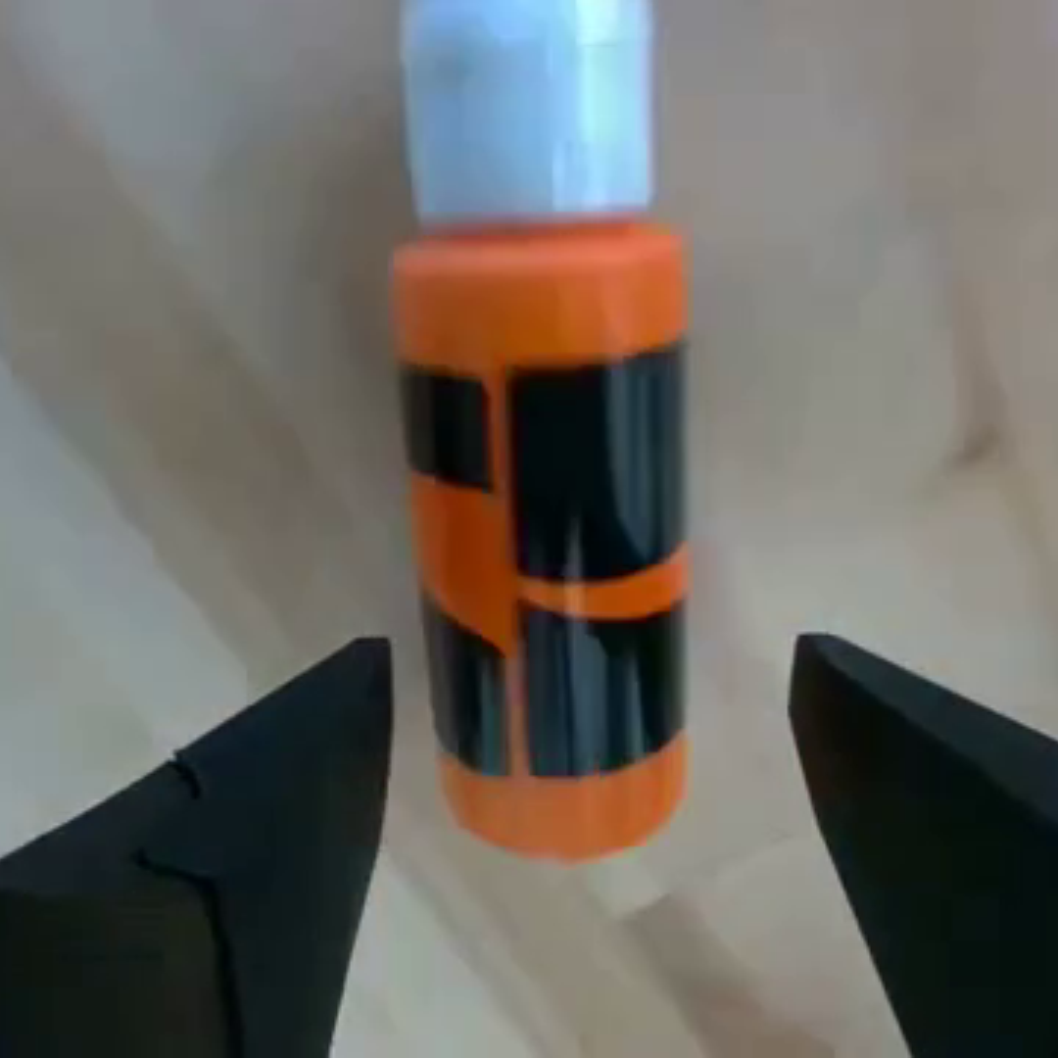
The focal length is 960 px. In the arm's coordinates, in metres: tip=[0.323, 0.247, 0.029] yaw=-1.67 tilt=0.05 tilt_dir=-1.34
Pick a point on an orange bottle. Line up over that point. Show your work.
Orange bottle: pixel (539, 492)
Going straight down, the gripper lands at: (615, 686)
Error right in the picture ≈ -0.010 m
Error up in the picture ≈ 0.026 m
Picture right, in the arm's axes = (cos(yaw), sin(yaw)) = (cos(-1.67), sin(-1.67)) = (-0.099, -0.995)
Picture up, in the arm's axes = (-sin(yaw), cos(yaw)) = (0.995, -0.099)
Move = error right * picture right + error up * picture up = -0.010 * (-0.099, -0.995) + 0.026 * (0.995, -0.099) = (0.027, 0.007) m
Goal = tip + move = (0.323, 0.247) + (0.027, 0.007) = (0.350, 0.254) m
Length of the move = sqrt(0.027^2 + 0.007^2) = 0.028 m
Lined up to begin with (within 0.02 m)? 0.028 >= 0.02, so no
